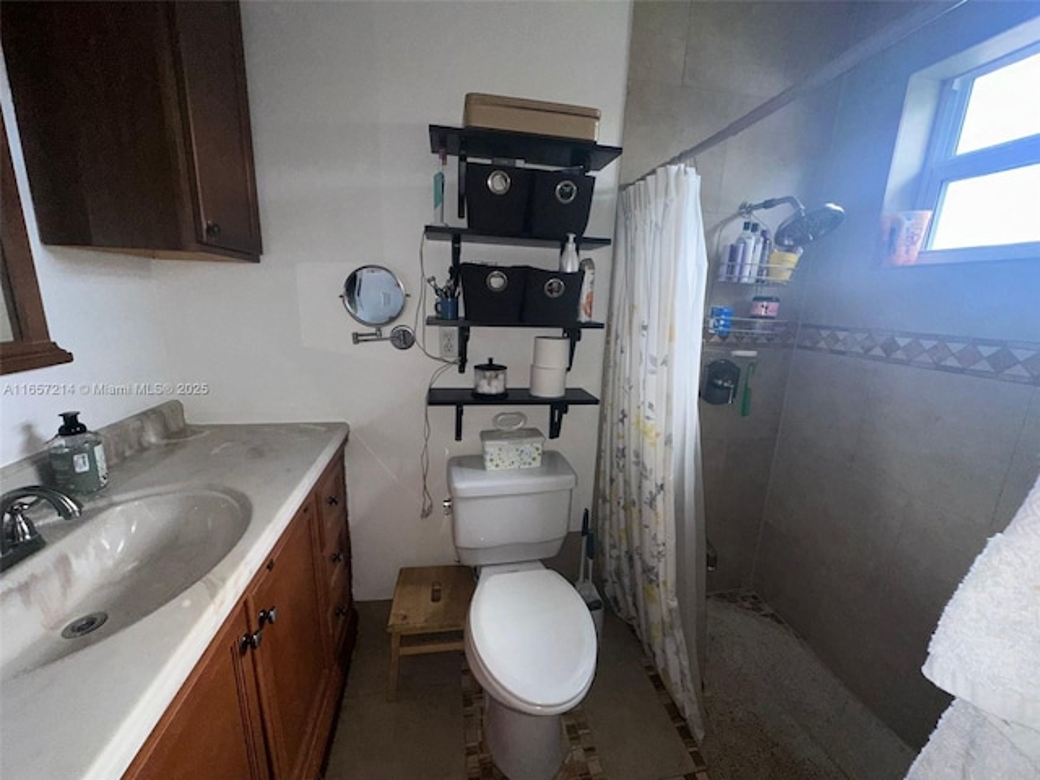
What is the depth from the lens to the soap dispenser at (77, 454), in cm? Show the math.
Opposite edges: (77, 412), (77, 496)
Physical size parallel to the image plane ≈ 19.1 cm
Size in the image = 496 − 412 = 84 px
Focal length ≈ 400 px
Distance from the camera = focal length × physical size ÷ size in the image = 400 × 19.1 ÷ 84 = 91.0 cm
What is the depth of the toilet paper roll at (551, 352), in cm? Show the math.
Opposite edges: (532, 354), (571, 353)
Physical size parallel to the image plane ≈ 13.9 cm
Size in the image = √((571 − 532)² + (354 − 353)²) = 39 px
Distance from the camera = focal length × physical size ÷ size in the image = 400 × 13.9 ÷ 39 = 142.6 cm
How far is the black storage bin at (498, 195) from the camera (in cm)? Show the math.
Opposite edges: (498, 165), (498, 236)
Physical size parallel to the image plane ≈ 22.3 cm
Size in the image = 236 − 165 = 71 px
Distance from the camera = focal length × physical size ÷ size in the image = 400 × 22.3 ÷ 71 = 125.6 cm
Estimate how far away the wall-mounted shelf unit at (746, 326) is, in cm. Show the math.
Opposite edges: (704, 327), (789, 327)
Physical size parallel to the image plane ≈ 36.2 cm
Size in the image = 789 − 704 = 85 px
Distance from the camera = focal length × physical size ÷ size in the image = 400 × 36.2 ÷ 85 = 170.4 cm
